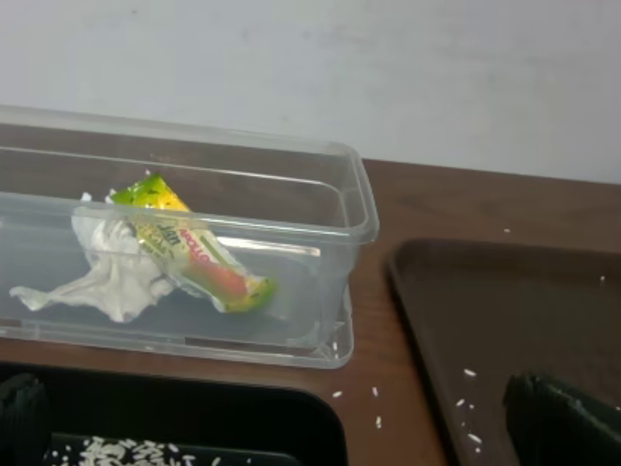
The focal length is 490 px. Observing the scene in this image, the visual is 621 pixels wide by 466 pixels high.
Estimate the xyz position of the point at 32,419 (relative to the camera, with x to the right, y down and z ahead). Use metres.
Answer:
(-0.053, 0.036, 0.090)

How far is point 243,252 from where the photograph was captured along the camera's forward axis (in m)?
0.284

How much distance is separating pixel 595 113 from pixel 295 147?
44.3 cm

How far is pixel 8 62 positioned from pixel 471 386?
568 millimetres

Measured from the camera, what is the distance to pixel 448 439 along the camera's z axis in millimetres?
286

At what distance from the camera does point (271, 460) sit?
259 mm

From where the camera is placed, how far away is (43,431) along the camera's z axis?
0.313 ft

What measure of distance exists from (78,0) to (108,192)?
26.5 cm

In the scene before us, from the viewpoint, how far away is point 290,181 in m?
0.381

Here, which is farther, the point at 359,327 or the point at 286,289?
the point at 359,327

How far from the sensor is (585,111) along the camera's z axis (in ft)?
2.024

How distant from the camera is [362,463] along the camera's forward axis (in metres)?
0.270

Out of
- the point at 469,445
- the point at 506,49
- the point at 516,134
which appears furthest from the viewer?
the point at 516,134

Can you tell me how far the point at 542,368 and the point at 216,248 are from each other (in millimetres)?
241

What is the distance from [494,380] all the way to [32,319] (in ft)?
1.001

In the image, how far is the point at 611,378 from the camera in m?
0.354

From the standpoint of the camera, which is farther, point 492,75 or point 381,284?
point 492,75

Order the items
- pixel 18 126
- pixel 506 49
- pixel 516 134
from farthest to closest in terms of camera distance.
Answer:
pixel 516 134
pixel 506 49
pixel 18 126

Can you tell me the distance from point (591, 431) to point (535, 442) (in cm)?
1.5

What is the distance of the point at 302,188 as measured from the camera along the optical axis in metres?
0.383

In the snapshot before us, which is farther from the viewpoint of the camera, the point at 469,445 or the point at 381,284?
the point at 381,284

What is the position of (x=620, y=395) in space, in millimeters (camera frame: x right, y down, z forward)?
(204, 108, 341)

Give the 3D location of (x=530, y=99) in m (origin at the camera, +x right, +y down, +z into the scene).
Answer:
(0.261, -0.160, 0.602)
